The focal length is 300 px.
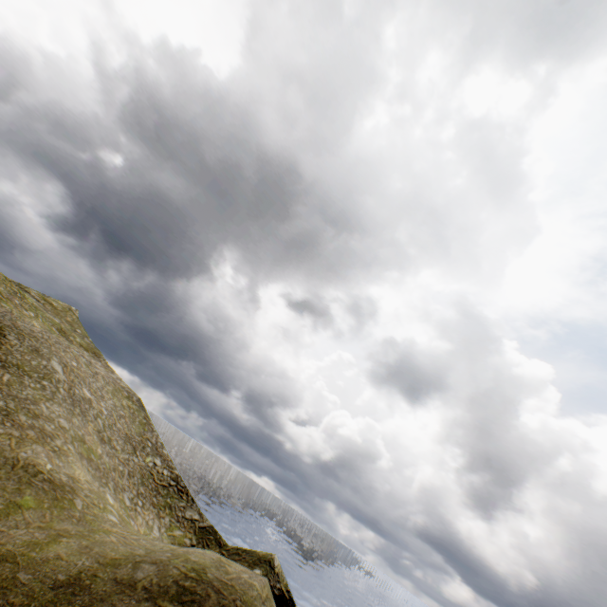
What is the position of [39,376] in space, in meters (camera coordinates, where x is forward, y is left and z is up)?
(27.89, 24.27, -6.67)

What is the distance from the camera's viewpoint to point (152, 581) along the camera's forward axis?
44.6ft

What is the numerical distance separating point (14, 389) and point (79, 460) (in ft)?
25.0

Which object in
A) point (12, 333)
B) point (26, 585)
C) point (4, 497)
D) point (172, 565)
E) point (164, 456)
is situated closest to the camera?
point (26, 585)

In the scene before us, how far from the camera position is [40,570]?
12.6 meters

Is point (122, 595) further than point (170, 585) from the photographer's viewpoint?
No

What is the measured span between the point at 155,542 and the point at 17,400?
15561 mm

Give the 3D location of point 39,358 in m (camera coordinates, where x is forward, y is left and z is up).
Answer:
(29.45, 25.63, -5.29)

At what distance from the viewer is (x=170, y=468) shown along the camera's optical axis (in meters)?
40.2

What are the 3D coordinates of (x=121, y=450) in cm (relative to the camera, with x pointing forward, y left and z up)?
(3444, 2061, -1673)

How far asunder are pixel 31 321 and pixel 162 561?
37535mm

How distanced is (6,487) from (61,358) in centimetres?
1999

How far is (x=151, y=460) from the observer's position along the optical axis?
127 feet

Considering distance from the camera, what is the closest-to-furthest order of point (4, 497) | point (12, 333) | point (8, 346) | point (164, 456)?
point (4, 497)
point (8, 346)
point (12, 333)
point (164, 456)

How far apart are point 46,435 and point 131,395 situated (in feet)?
84.4

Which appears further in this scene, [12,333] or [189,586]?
[12,333]

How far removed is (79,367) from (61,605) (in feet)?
98.3

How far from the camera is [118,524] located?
1962 centimetres

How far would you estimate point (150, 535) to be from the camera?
29.9 m

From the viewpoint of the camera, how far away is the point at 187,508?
3656 centimetres

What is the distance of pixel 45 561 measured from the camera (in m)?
13.1

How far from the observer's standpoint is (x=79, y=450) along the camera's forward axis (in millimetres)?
25547

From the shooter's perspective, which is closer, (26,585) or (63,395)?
(26,585)
